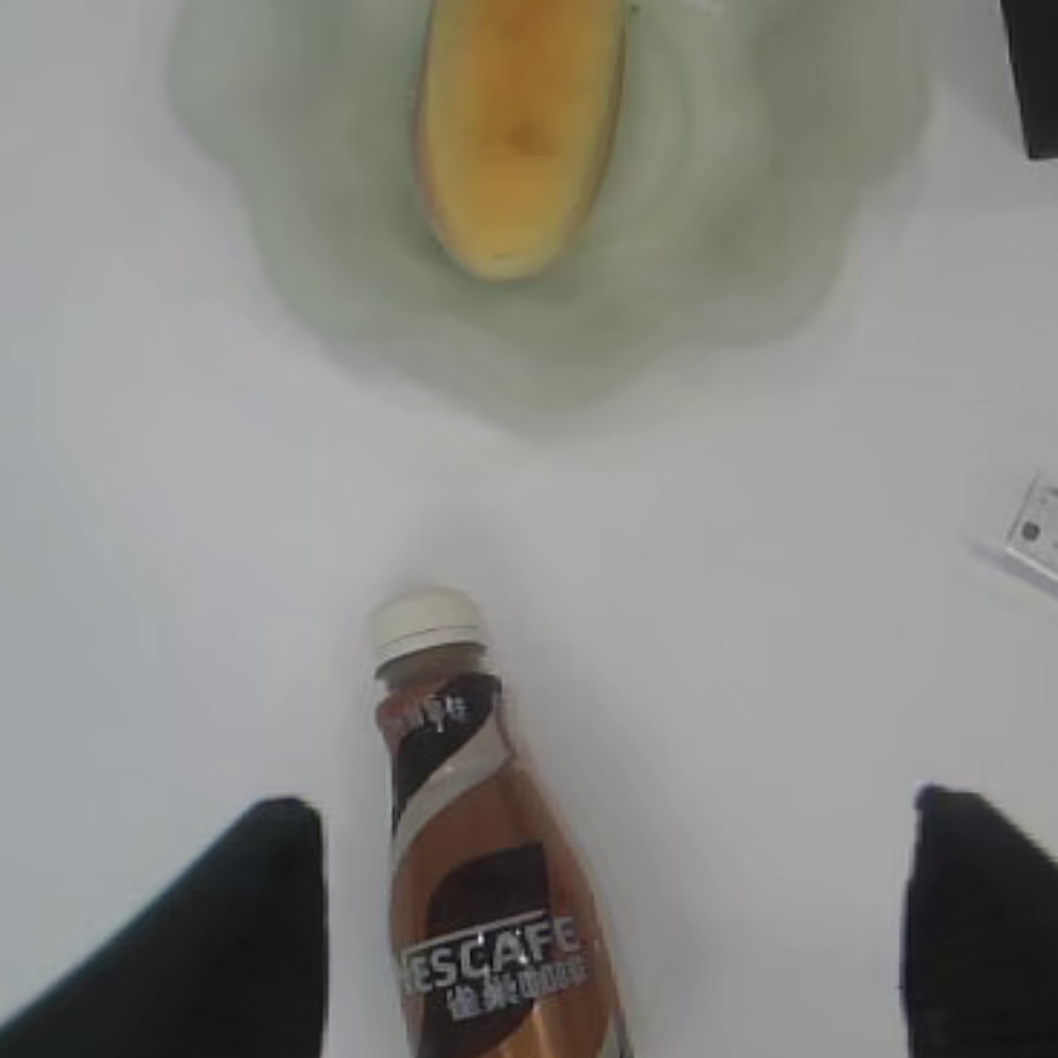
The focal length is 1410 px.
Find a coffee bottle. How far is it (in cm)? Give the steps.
Pixel: (497, 990)
Opposite edges: (391, 919), (587, 873)
Size in the image = √((587 - 391)² + (919 - 873)²) = 201 px
Actual size ≈ 5.5 cm
Depth = focal length · actual size / size in the image = 1410 · 5.5 / 201 = 38.6 cm
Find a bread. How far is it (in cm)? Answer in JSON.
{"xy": [520, 67], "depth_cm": 39.7}
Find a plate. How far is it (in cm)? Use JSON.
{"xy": [820, 200], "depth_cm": 43.8}
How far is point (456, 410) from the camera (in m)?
0.448
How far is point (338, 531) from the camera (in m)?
0.440
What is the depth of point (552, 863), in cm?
38.6
